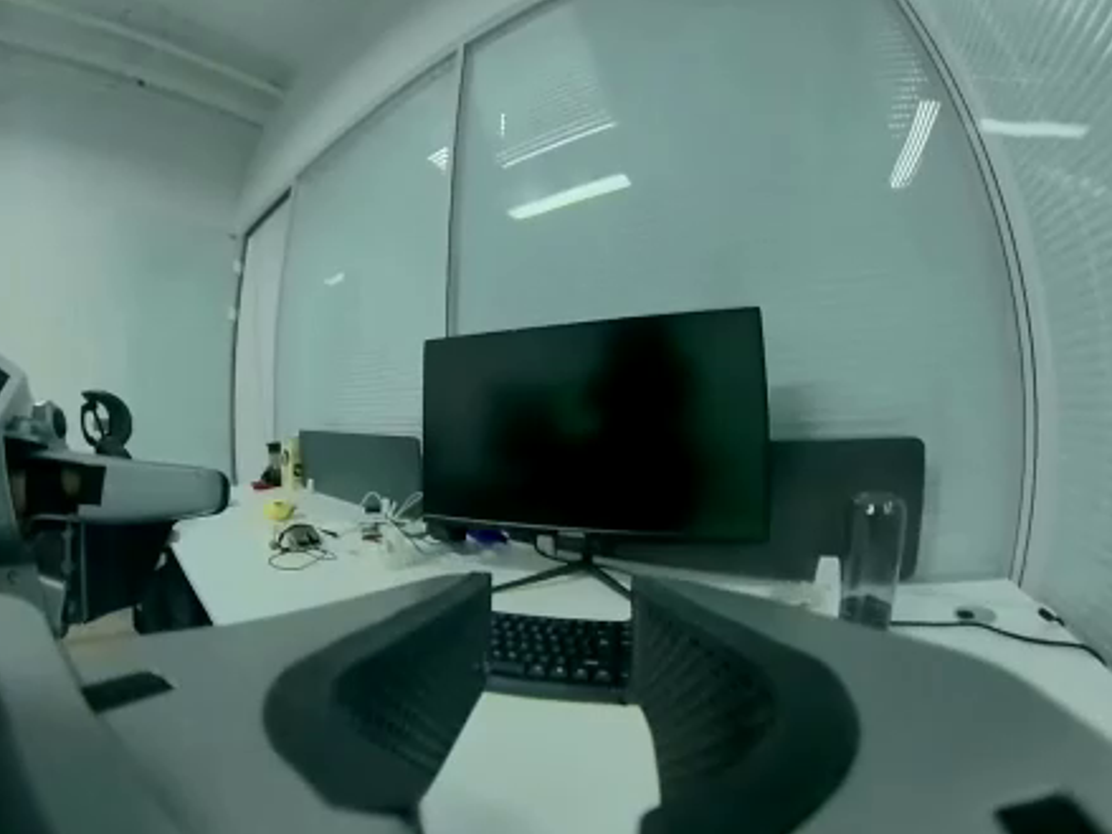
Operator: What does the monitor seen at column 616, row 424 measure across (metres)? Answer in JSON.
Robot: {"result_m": 0.339}
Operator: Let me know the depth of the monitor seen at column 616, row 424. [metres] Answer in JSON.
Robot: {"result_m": 0.591}
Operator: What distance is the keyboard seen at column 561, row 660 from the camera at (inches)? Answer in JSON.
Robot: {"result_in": 14.9}
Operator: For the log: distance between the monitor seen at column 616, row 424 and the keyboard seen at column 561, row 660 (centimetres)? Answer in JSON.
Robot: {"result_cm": 33.9}
